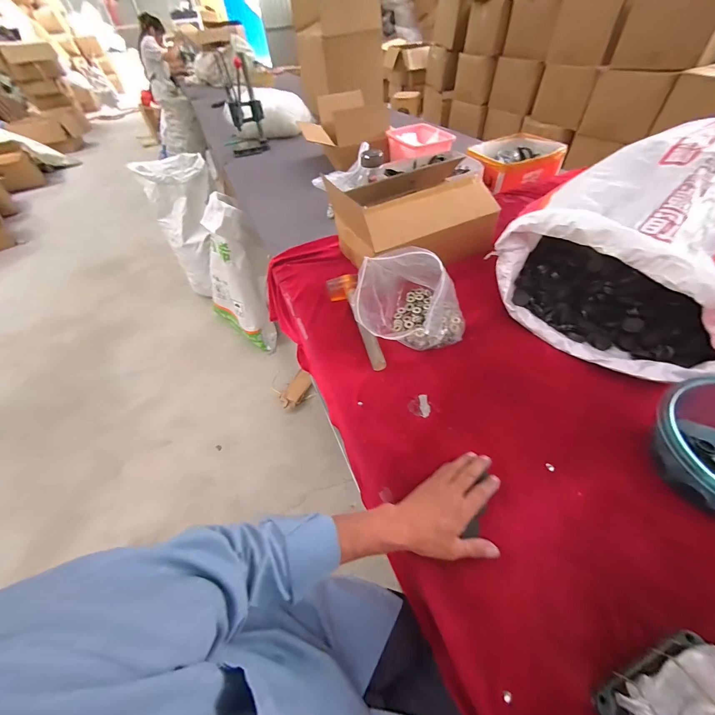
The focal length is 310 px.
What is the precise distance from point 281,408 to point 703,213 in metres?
1.402

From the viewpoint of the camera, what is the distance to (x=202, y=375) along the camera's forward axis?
1534mm

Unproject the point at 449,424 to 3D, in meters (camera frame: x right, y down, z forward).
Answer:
(0.162, 0.118, 0.540)

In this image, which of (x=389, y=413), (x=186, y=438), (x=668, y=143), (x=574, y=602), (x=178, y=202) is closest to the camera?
(x=574, y=602)

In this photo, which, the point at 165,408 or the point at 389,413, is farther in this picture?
the point at 165,408

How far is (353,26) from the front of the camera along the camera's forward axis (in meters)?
1.771

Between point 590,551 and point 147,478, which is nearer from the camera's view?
point 590,551

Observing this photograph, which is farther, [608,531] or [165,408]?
[165,408]

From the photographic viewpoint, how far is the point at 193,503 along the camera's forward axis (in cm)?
119.1

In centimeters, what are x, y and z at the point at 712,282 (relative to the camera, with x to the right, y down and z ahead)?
(55.4, -11.7, 47.9)

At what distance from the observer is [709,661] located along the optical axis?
12.16 inches

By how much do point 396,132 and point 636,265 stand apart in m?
1.117

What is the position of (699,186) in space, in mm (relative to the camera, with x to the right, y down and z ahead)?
(621, -310, 556)

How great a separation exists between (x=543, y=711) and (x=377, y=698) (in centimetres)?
20.9

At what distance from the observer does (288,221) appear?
1137 millimetres

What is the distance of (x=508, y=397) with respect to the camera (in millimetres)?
534

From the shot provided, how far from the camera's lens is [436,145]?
45.62 inches

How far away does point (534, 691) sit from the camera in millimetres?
337

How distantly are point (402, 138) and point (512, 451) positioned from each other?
1278 mm

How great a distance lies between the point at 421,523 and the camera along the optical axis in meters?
0.395

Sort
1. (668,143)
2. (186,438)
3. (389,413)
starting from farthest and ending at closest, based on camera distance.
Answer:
(186,438)
(668,143)
(389,413)

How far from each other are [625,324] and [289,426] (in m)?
1.192

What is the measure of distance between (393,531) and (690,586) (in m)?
0.364
